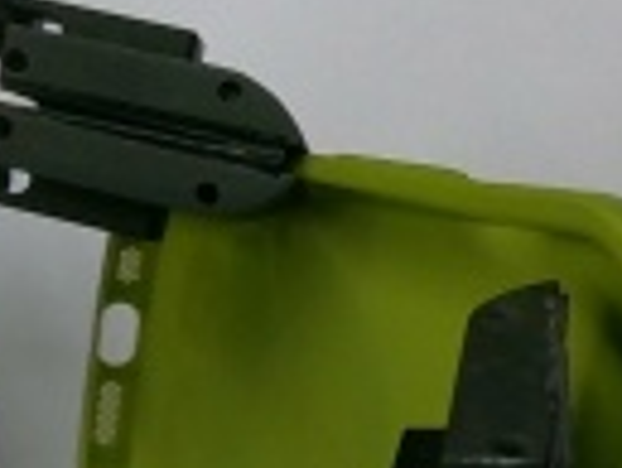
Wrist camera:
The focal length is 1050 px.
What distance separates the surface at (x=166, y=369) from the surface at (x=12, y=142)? ~7.5 cm.
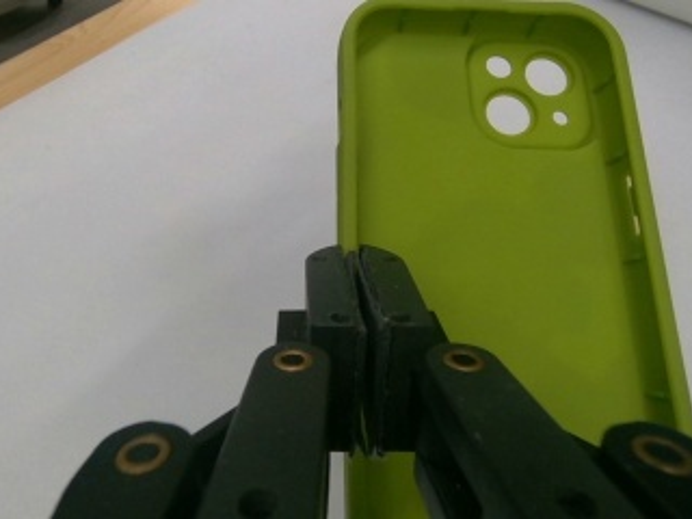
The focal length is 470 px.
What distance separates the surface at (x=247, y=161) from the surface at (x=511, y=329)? ~21.8 cm.
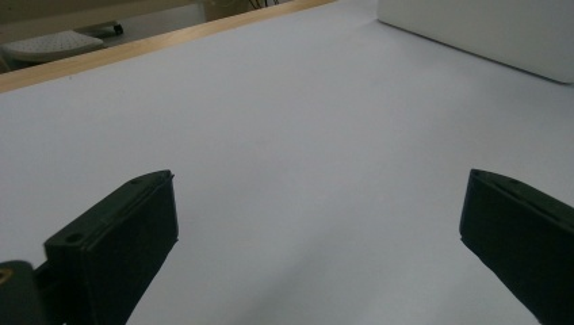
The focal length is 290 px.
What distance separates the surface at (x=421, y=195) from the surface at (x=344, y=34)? ~28.3 cm.
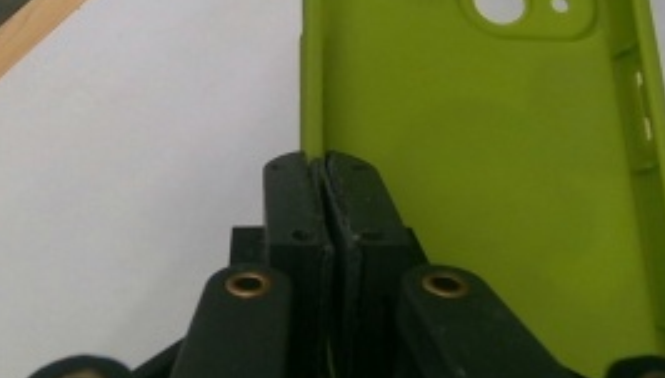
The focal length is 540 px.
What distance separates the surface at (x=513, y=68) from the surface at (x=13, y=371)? ~26.1 cm.
